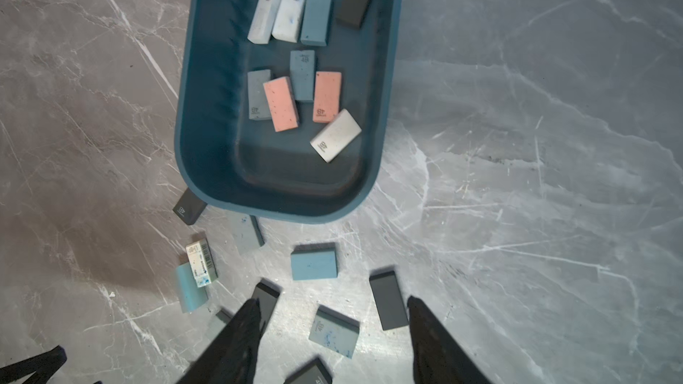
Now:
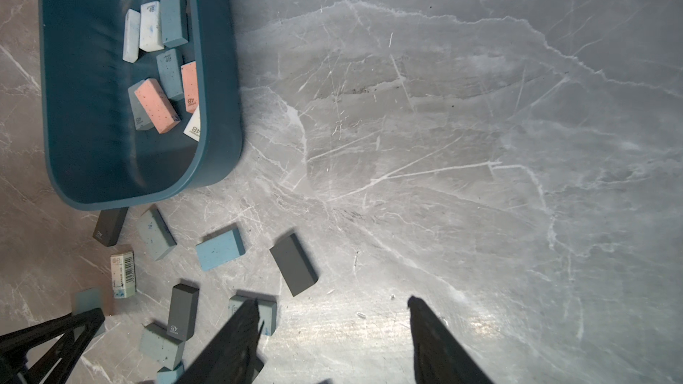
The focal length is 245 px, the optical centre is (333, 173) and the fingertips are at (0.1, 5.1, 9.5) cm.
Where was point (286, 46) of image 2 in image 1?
[431, 89]
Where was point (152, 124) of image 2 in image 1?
[270, 120]
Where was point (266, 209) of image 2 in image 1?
[369, 240]
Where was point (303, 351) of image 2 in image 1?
[375, 378]
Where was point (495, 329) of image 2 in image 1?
out of view
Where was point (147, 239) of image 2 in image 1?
[238, 232]
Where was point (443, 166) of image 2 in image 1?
[555, 255]
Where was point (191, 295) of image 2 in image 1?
[274, 299]
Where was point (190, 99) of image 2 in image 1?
[319, 110]
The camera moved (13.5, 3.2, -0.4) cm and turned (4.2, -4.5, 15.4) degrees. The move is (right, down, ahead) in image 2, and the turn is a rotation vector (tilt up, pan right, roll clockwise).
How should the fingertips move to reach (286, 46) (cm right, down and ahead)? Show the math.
Match in image 1: (431, 89)
Lens distortion: small
Without the rotation = (431, 89) rotated by (-4.2, 4.5, -15.4) degrees = (427, 81)
Parallax in x = 427 − 286 = 141 px
Pixels from centre = 427 − 333 = 94 px
Depth = (focal length × move right − pixels from centre × move ahead) / parallax = (245 × 13.5 − 94 × (-0.4)) / 141 = (3307.5 − (-37.6)) / 141 = 3345.1 / 141 = 23.7 cm
Right of the camera ≈ -4.6 cm
Down from the camera ≈ -11.5 cm
From the fingertips = (right, down, depth) − fingertips = (-4.6, -11.5, 23.7) − (0.1, 5.1, 9.5) = (-4.7, -16.6, 14.2) cm
Between the fingers? no
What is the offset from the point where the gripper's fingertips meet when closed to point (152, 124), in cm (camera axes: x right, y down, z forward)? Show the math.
Match in image 1: (270, 120)
Lens distortion: small
Without the rotation = (270, 120) rotated by (-4.2, 4.5, -15.4) degrees = (281, 155)
Parallax in x = 281 − 152 = 129 px
Pixels from centre = 281 − 333 = -52 px
Depth = (focal length × move right − pixels from centre × move ahead) / parallax = (245 × 13.5 − (-52) × (-0.4)) / 129 = (3307.5 − 20.8) / 129 = 3286.7 / 129 = 25.5 cm
Right of the camera ≈ -18.9 cm
Down from the camera ≈ -4.8 cm
From the fingertips = (right, down, depth) − fingertips = (-18.9, -4.8, 25.5) − (0.1, 5.1, 9.5) = (-19.0, -9.9, 16.0) cm
Between the fingers? no
